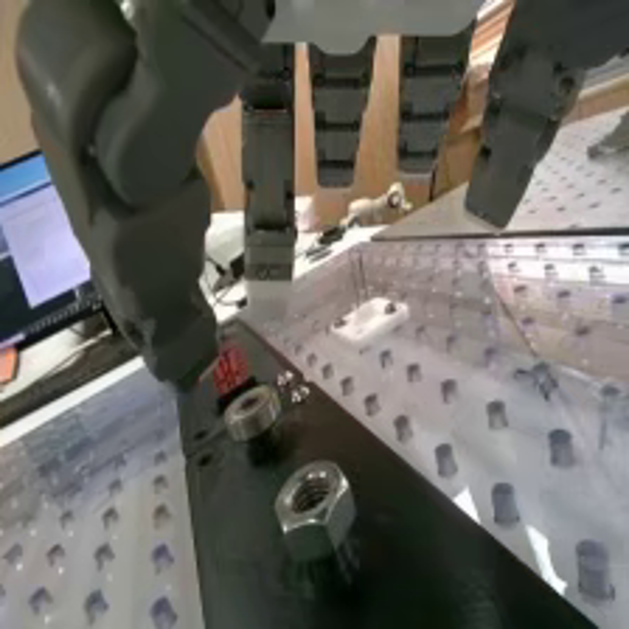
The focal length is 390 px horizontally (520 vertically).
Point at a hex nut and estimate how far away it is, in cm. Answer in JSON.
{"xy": [313, 509], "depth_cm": 9.2}
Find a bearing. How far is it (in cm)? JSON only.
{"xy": [254, 414], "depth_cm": 15.0}
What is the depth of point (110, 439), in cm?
26.2
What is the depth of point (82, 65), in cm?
6.4
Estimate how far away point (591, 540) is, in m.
0.087
